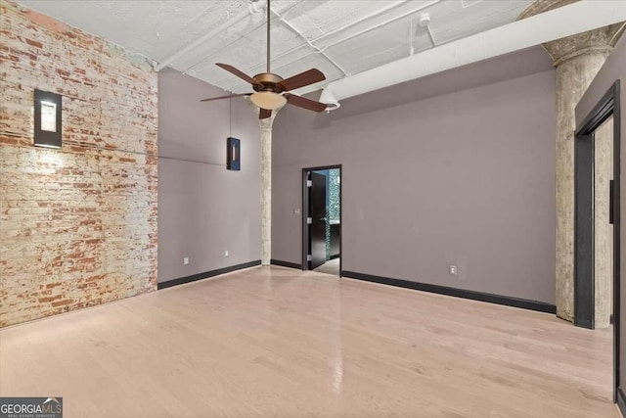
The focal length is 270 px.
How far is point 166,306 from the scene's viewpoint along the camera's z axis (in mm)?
3861

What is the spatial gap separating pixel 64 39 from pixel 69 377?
4073 millimetres

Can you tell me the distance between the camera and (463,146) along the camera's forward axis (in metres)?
4.15

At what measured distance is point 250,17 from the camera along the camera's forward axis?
3459 millimetres

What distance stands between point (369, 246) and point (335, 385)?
3168 millimetres

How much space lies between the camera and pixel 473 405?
75.4 inches

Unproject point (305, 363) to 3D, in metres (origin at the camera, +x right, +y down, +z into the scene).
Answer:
(-0.07, 1.39, 2.44)

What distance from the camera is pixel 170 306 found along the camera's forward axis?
152 inches

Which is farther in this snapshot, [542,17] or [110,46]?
[110,46]

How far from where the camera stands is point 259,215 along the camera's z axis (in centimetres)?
652

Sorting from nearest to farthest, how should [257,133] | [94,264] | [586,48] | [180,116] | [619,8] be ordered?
[619,8], [586,48], [94,264], [180,116], [257,133]

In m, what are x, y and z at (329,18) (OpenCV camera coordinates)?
(0.21, -2.45, 3.48)

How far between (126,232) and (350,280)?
153 inches

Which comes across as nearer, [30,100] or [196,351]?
[196,351]

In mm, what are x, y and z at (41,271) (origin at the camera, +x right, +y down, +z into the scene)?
(-3423, 789, 3428)

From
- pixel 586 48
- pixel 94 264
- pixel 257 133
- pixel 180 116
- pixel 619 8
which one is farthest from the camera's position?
pixel 257 133

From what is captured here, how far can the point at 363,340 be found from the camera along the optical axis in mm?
2879

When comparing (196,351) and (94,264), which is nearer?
(196,351)

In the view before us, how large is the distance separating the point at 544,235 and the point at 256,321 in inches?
154

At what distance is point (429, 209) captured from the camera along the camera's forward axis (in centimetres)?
446

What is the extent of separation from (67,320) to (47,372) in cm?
137

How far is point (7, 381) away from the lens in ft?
7.15

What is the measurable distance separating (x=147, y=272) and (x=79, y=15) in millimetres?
3664
